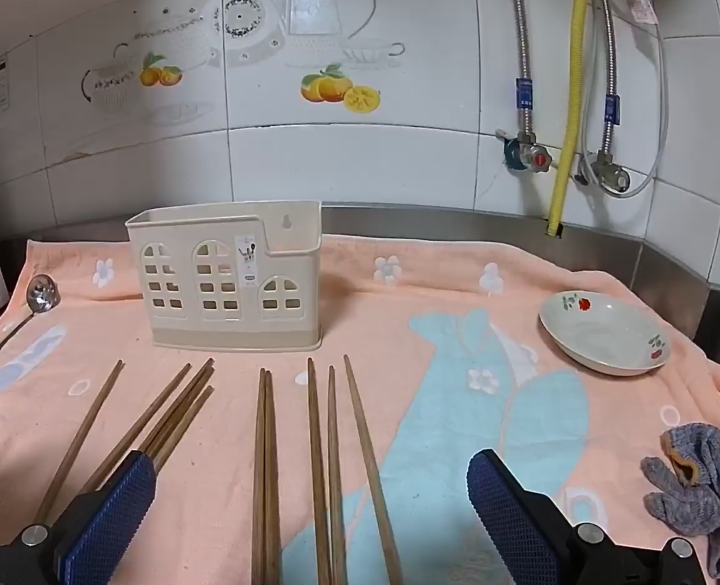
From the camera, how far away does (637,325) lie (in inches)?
16.54

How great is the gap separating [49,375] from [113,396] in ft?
0.364

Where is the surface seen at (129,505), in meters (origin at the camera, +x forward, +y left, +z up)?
(0.072, 0.056, -0.051)

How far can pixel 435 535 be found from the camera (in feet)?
0.674

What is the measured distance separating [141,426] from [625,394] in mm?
474

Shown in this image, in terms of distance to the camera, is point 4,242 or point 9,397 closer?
point 9,397

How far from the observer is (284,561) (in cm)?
18.3

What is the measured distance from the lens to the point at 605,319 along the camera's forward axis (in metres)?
0.452

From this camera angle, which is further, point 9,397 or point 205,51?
point 205,51

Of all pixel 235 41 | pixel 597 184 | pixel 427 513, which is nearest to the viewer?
pixel 427 513

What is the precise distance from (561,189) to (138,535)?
1.999 feet

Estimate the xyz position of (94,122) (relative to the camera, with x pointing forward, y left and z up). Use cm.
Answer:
(43.8, 38.0, 27.4)

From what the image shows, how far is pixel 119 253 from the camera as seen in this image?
489 millimetres

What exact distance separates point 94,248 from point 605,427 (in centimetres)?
68.8

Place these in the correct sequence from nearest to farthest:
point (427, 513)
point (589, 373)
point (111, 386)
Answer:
1. point (427, 513)
2. point (111, 386)
3. point (589, 373)

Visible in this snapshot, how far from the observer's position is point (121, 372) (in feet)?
1.106

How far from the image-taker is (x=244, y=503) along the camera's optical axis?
219mm

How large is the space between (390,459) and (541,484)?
120 millimetres

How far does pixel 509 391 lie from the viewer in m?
0.344

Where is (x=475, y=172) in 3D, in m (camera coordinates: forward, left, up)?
(0.496, -0.159, 0.165)

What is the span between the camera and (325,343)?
1.334ft

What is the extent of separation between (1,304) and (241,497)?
1.925ft

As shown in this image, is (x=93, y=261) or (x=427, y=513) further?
(x=93, y=261)
